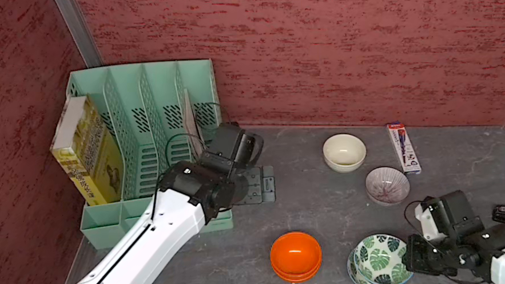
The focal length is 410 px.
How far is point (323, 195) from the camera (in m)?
1.090
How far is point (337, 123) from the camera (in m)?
1.265
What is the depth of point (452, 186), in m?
1.110
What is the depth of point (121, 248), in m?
0.476
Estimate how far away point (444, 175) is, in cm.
113.1
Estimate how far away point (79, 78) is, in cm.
97.3
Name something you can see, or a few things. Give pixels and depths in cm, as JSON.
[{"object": "small green leaf bowl", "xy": [377, 264], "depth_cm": 87.9}, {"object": "small cream bowl", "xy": [343, 152], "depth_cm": 112.9}, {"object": "small pink striped bowl", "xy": [384, 186], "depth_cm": 108.4}, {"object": "small orange bowl", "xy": [295, 256], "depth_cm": 95.4}, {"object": "white pencil lead box", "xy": [402, 140], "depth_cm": 118.8}, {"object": "yellow book", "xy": [83, 144], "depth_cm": 86.9}]
